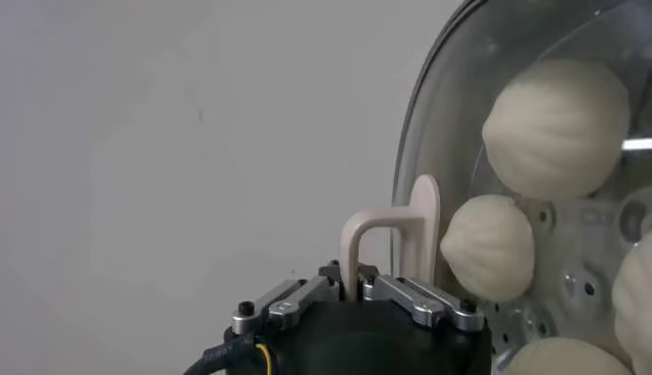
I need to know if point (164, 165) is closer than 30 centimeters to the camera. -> Nope
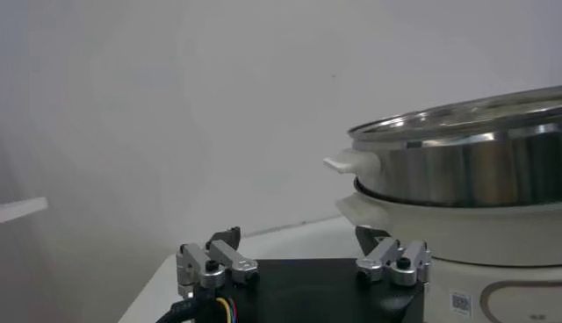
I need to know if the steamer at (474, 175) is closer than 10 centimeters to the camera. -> Nope
